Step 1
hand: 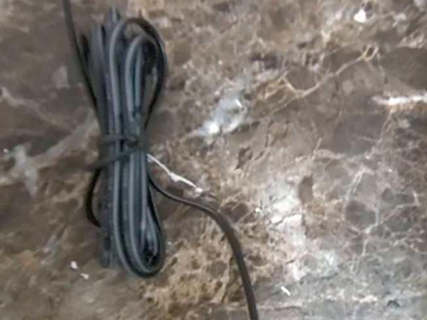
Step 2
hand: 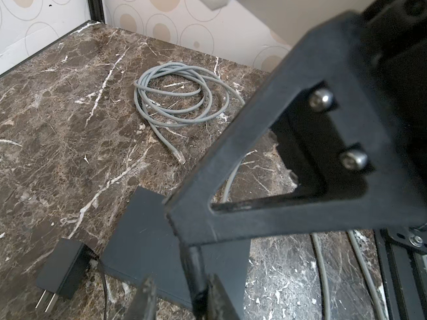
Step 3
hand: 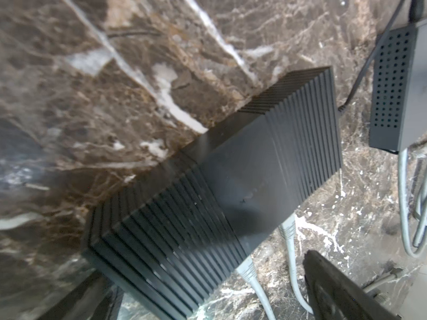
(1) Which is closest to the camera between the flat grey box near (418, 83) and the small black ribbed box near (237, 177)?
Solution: The small black ribbed box, it seems.
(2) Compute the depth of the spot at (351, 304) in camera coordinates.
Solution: I'd estimate 6.3 centimetres.
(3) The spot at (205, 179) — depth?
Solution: I'd estimate 7.9 centimetres.
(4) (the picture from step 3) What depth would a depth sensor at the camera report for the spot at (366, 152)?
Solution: 19.2 centimetres, roughly.
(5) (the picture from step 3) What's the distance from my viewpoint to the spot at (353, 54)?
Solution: 14.5 centimetres, roughly.
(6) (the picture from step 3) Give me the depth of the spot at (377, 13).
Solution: Maybe 14.7 centimetres.
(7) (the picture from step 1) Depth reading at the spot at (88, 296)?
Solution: 13.5 centimetres or so.
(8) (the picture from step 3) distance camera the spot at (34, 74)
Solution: About 6.6 centimetres.
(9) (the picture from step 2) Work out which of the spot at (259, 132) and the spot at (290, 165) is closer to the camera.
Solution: Closer: the spot at (259, 132)
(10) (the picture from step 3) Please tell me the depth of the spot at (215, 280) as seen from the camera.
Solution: Depth: 9.6 centimetres.
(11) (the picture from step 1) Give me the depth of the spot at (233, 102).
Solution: The camera is 13.9 centimetres from the spot at (233, 102).
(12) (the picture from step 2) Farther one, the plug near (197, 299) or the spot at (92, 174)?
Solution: That would be the spot at (92, 174).
